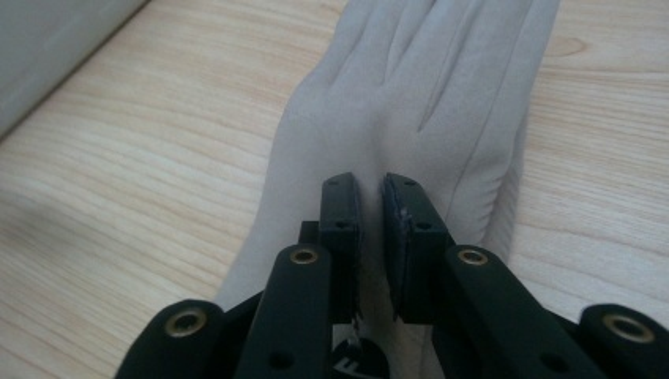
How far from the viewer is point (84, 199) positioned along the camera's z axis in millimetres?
160

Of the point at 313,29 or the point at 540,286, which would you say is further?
the point at 313,29

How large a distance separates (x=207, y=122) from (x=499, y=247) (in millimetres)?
142

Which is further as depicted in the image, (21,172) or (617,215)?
(21,172)

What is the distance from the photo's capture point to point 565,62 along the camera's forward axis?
156 millimetres

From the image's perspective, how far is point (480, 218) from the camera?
0.10 meters

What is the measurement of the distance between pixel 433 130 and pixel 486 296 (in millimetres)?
75

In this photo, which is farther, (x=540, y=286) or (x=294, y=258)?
(x=540, y=286)

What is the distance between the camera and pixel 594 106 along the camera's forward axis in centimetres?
14.2

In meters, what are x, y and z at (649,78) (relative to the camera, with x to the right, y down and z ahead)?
(0.134, -0.047, 0.145)

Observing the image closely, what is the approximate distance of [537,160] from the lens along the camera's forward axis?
13.4 centimetres

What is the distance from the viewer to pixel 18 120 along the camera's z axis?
0.626ft

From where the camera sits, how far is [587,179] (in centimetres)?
12.7

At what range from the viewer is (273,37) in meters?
0.20

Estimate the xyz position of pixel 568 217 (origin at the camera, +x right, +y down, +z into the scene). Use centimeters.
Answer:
(8.4, 1.0, 12.2)

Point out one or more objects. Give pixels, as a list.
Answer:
- glove [425,71]

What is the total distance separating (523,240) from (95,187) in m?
0.19
